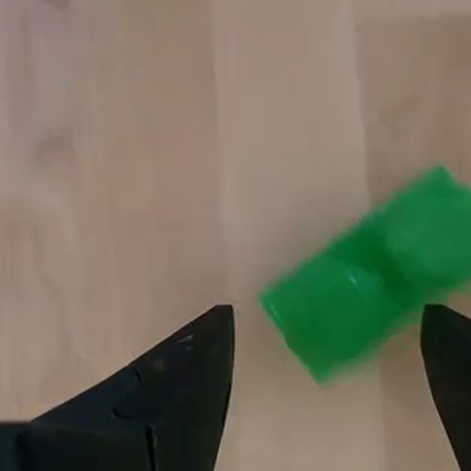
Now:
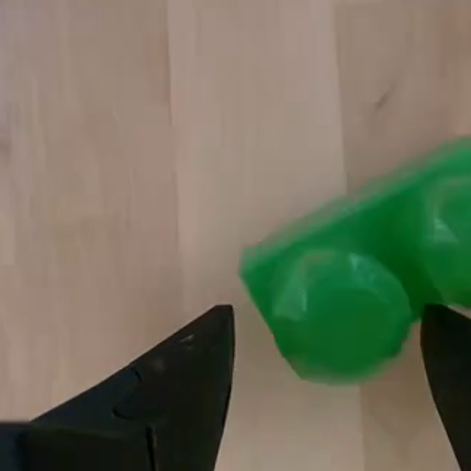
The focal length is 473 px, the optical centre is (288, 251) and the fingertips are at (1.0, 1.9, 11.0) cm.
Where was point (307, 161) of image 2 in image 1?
[334, 165]
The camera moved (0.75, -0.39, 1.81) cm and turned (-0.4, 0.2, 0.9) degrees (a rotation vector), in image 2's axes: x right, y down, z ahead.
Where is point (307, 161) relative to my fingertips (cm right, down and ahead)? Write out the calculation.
Match in image 1: (334, 165)
Lens distortion: small
Corrected for the turn = (334, 165) rotated by (0.4, -0.2, -0.9) degrees = (331, 161)
Parallax in x = 331 - 307 = 24 px
Pixels from centre = 331 - 288 = 43 px
Depth = (focal length * move right - pixels from centre * move ahead) / parallax = (473 * 0.75 - 43 * 1.81) / 24 = (354.75 - 77.83) / 24 = 276.92 / 24 = 11.5 cm
Right of the camera = (x - centre x) * depth / focal length = (307 - 288) * 11.5 / 473 = 0.5 cm
Down from the camera = (y - centre y) * depth / focal length = (161 - 251) * 11.5 / 473 = -2.2 cm
From the fingertips = (right, down, depth) - fingertips = (0.5, -2.2, 11.5) - (1.0, 1.9, 11.0) = (-0.5, -4.1, 0.5) cm
If I closed now, would that point be between the fingertips? no
